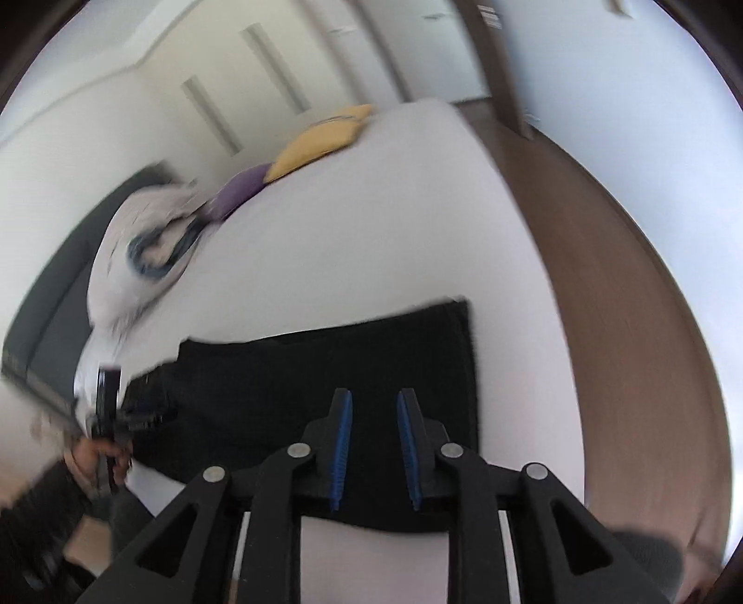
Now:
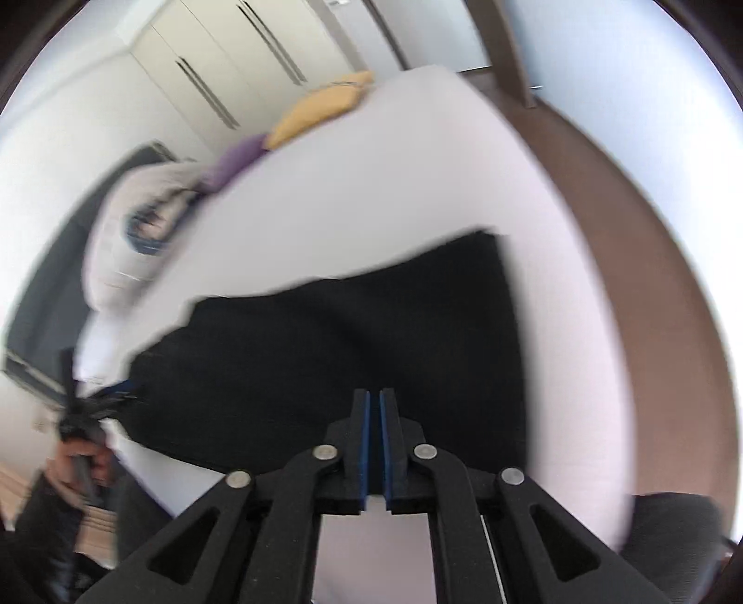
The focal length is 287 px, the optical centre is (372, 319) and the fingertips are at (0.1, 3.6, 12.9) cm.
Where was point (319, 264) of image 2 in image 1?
[304, 314]
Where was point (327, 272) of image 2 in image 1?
[310, 325]
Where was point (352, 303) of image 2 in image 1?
[329, 356]
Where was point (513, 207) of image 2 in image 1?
[488, 271]
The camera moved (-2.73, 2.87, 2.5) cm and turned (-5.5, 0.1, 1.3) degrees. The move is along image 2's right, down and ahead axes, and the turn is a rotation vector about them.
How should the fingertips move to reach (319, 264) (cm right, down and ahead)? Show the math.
Match in image 1: (304, 314)
Lens distortion: too large to triangulate
Estimated depth ≈ 36.3 cm
Right of the camera ≈ -6.9 cm
Down from the camera ≈ -7.2 cm
Offset = (right, down, depth) - fingertips = (-6.9, -7.2, 36.3) - (0.1, 3.6, 12.9) = (-7.0, -10.8, 23.4) cm
Between the fingers? no
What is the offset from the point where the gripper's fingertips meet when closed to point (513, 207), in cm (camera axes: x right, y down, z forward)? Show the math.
Match in image 1: (488, 271)
Lens distortion: too large to triangulate
Estimated depth ≈ 26.8 cm
Right of the camera ≈ 15.5 cm
Down from the camera ≈ -12.2 cm
Offset = (right, down, depth) - fingertips = (15.5, -12.2, 26.8) - (0.1, 3.6, 12.9) = (15.4, -15.8, 13.9) cm
Between the fingers? no
